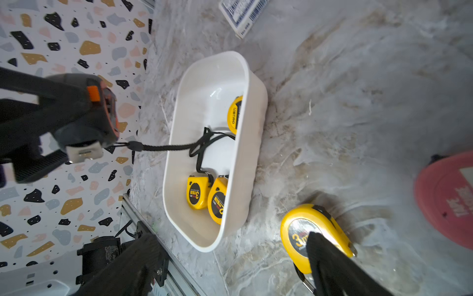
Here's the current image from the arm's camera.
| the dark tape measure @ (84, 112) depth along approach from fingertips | 1.8 inches. |
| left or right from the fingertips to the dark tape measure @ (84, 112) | Left. |
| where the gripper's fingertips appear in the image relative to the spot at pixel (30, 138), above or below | Below. |
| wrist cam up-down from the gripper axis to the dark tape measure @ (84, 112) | Up: 2.3 inches. |
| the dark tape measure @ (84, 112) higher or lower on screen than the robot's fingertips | Higher. |
